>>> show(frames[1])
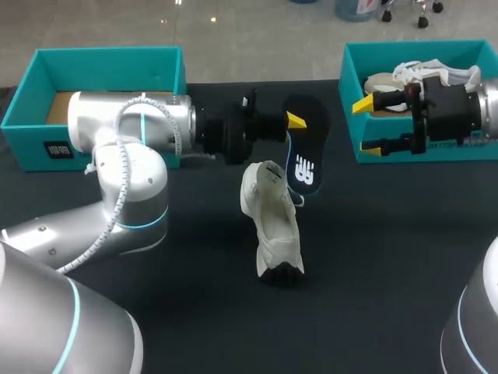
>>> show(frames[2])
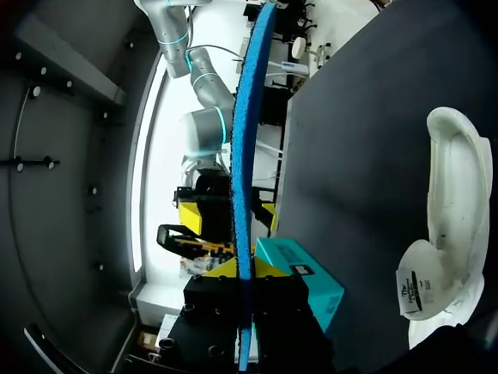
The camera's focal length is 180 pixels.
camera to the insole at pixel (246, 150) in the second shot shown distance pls I'd estimate 0.2 ft.
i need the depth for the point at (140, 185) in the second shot Estimated at 9.0 ft.
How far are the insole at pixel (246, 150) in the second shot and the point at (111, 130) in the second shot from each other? Around 11.6 ft.
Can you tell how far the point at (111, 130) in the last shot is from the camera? The depth is 7.9 ft.
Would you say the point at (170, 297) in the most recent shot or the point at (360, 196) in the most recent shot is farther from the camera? My answer is the point at (170, 297) in the most recent shot.
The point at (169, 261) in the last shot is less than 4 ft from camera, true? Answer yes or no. no
